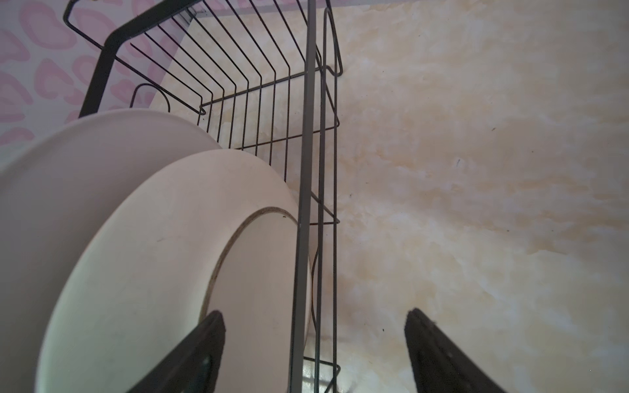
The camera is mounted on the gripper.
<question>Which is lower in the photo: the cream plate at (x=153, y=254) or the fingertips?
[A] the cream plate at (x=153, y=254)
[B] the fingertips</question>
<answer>[B]</answer>
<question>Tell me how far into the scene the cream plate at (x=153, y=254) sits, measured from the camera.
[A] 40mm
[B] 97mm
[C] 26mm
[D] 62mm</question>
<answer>[B]</answer>
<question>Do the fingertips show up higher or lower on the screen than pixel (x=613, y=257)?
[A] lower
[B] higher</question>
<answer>[A]</answer>
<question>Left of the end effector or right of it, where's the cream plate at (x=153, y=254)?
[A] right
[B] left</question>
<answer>[B]</answer>
